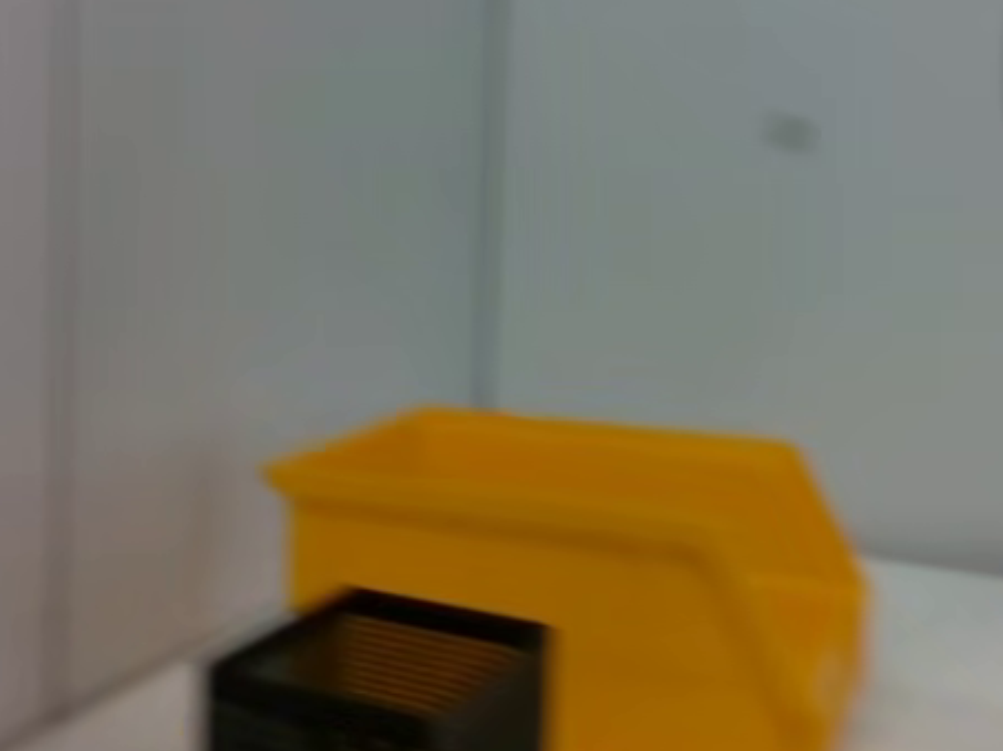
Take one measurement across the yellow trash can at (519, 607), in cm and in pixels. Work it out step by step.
Real size ~ 23.2 cm
Edge pixels: (293, 586), (862, 640)
Size in pixels = sqrt((862 - 293)**2 + (640 - 586)**2) = 572 px
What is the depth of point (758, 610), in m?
0.462
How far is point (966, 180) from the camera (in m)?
0.811
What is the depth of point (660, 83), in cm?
88.3
